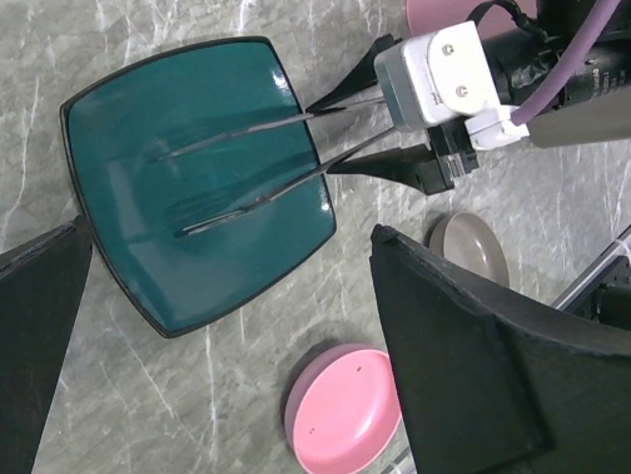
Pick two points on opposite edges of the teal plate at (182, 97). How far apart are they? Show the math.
True size ≈ 18.6 cm
Edge pixels: (150, 59), (249, 300)
Size in pixels = √((249 − 150)² + (300 − 59)²) = 261 px
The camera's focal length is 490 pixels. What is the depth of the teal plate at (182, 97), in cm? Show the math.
Depth = focal length × true size ÷ size in pixels = 490 × 18.6 ÷ 261 = 34.9 cm
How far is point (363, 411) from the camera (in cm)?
42.8
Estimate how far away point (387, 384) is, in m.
0.427
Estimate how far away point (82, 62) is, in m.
0.328
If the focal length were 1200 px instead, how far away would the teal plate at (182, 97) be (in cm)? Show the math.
Depth = focal length × true size ÷ size in pixels = 1200 × 18.6 ÷ 261 = 85.5 cm
